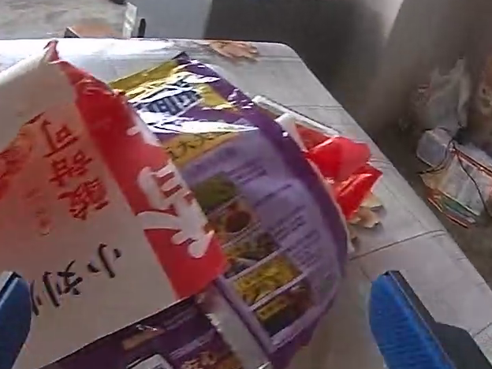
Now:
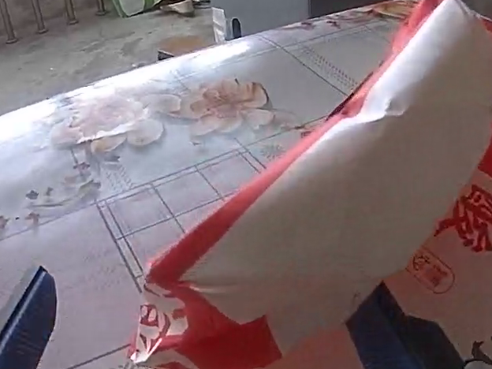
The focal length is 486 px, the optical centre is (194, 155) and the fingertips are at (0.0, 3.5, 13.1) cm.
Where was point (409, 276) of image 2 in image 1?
[30, 217]
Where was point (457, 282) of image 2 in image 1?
[54, 231]
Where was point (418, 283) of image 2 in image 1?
[32, 223]
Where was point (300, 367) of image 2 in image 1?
out of view
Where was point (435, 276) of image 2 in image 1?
[43, 223]
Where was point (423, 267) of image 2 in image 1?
[39, 215]
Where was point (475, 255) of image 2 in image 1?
[72, 219]
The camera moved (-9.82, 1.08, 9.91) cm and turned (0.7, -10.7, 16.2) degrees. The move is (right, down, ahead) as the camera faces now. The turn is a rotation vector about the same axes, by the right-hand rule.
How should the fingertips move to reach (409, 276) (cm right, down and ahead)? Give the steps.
In image 1: (30, 217)
Lens distortion: too large to triangulate
Depth ≈ 14.4 cm
Right of the camera ≈ 7.0 cm
Down from the camera ≈ 4.0 cm
From the fingertips = (right, down, depth) − fingertips = (7.0, 4.0, 14.4) − (0.0, 3.5, 13.1) = (7.0, 0.5, 1.3) cm
If I closed now, would that point be between the fingertips? no
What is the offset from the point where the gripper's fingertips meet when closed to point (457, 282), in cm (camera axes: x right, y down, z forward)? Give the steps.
In image 1: (54, 231)
Lens distortion: too large to triangulate
Depth ≈ 13.6 cm
Right of the camera ≈ 8.4 cm
Down from the camera ≈ 4.1 cm
From the fingertips = (right, down, depth) − fingertips = (8.4, 4.1, 13.6) − (0.0, 3.5, 13.1) = (8.4, 0.6, 0.5) cm
If I closed now, would that point be between the fingertips? no
